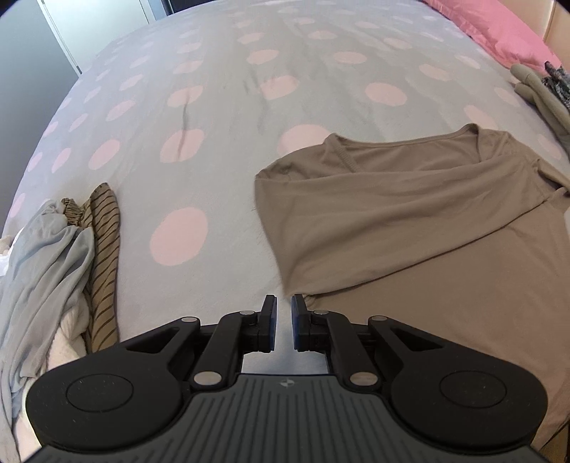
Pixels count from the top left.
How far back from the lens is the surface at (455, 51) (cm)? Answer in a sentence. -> From where the picture was taken, the surface at (455, 51) is about 46.8cm away.
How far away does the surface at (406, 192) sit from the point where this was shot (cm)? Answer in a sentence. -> Looking through the camera, the surface at (406, 192) is about 27.3cm away.
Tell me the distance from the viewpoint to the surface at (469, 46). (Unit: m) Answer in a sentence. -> The distance from the camera to the surface at (469, 46) is 0.495m.
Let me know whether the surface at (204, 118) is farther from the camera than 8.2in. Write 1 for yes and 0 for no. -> 1
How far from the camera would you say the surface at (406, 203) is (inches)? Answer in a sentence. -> The surface at (406, 203) sits 10.3in from the camera.
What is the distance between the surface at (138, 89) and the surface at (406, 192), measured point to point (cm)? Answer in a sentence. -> In the real scene, the surface at (138, 89) and the surface at (406, 192) are separated by 59.9cm, point to point.
